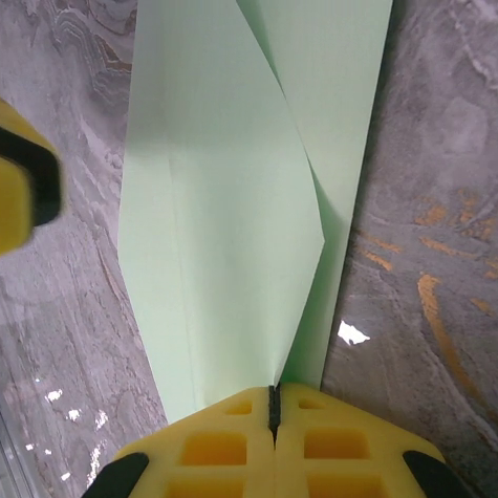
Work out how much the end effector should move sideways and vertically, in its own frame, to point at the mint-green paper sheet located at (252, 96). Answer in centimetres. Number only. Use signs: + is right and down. [-0.5, -6.4]
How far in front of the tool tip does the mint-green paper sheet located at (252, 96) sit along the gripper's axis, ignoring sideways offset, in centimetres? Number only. 2.9
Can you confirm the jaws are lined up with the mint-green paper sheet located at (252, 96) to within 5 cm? No
